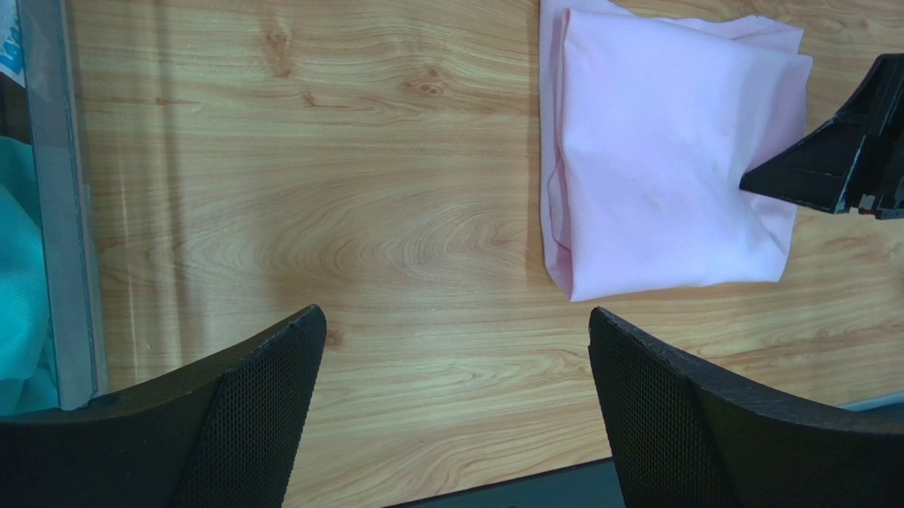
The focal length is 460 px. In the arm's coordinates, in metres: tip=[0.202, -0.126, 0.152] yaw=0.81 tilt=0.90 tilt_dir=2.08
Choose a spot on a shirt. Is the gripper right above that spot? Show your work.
Shirt: pixel (669, 159)
Where the gripper would land: (378, 281)
Offset right in the image ≈ 0.209 m
Offset up in the image ≈ 0.087 m
Image right, in the arm's axes = (cos(yaw), sin(yaw)) = (cos(0.81), sin(0.81)) = (0.689, 0.724)
Image up, in the arm's axes = (-sin(yaw), cos(yaw)) = (-0.724, 0.689)
Move = offset right × image right + offset up × image up = 0.209 × (0.689, 0.724) + 0.087 × (-0.724, 0.689) = (0.081, 0.211) m
Target = tip + move = (0.202, -0.126) + (0.081, 0.211) = (0.283, 0.085) m
Distance to move = √(0.081² + 0.211²) = 0.226 m
Lined up (within 0.02 m)? 0.226 ≥ 0.02, so no
